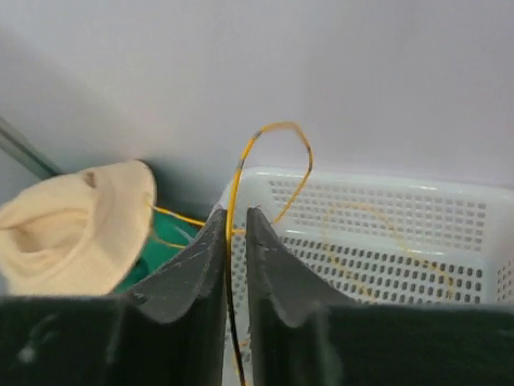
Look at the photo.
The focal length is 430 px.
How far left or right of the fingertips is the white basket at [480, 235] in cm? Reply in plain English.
Maybe 26.0cm right.

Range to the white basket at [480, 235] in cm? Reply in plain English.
About 46.3cm.

